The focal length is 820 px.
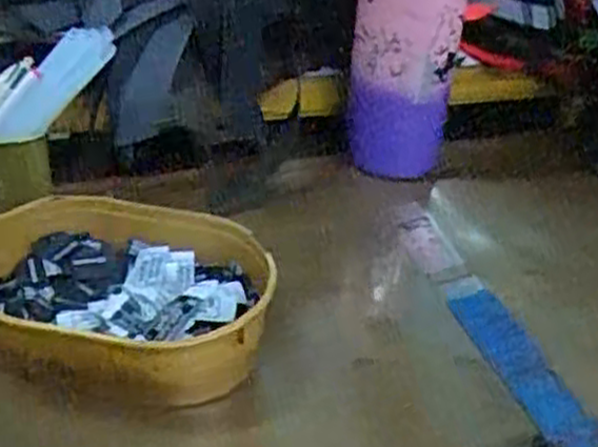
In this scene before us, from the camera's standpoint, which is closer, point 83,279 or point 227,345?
point 227,345

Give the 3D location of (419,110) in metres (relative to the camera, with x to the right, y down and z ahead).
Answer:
(0.102, -0.095, 0.686)

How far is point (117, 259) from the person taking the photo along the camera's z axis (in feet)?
1.831

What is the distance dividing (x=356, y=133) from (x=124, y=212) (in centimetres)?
21.7

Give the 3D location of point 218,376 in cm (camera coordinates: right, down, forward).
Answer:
(-4.6, 8.8, 48.6)

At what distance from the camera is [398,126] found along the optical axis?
0.686m

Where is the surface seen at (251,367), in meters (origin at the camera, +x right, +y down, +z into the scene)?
(-0.029, 0.087, 0.509)

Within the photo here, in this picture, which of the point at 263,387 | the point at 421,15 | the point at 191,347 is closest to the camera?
the point at 191,347

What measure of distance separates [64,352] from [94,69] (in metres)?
0.215

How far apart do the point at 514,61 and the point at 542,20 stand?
5.5 centimetres

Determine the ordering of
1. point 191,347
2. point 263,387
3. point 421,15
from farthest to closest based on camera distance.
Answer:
point 421,15 → point 263,387 → point 191,347

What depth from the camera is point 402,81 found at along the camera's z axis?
642 mm

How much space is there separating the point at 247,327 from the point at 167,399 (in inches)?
2.36

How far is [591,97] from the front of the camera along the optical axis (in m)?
0.713

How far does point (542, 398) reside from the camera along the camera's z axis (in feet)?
1.397

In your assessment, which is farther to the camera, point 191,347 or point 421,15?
point 421,15

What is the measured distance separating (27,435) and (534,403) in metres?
0.276

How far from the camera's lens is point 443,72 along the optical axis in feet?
2.190

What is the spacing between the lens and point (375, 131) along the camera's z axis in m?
0.678

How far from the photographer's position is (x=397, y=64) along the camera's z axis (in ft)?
2.055

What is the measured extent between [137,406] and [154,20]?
33.4 centimetres

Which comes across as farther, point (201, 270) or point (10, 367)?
point (201, 270)

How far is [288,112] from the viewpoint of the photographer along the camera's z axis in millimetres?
713
